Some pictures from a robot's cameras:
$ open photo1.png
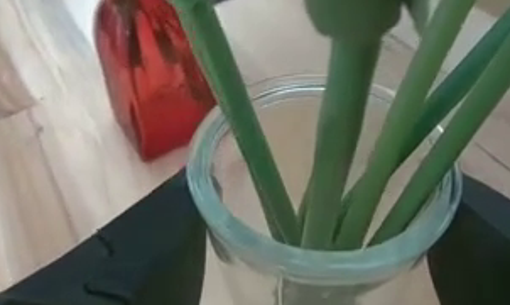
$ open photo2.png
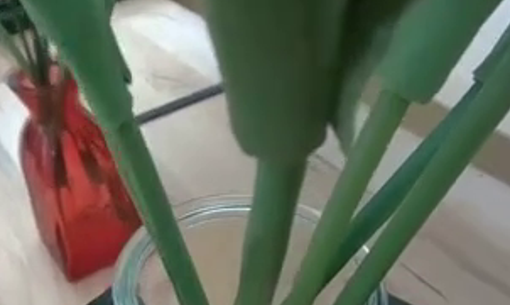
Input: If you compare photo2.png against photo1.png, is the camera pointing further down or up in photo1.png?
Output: down
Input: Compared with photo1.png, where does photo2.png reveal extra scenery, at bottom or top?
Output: top
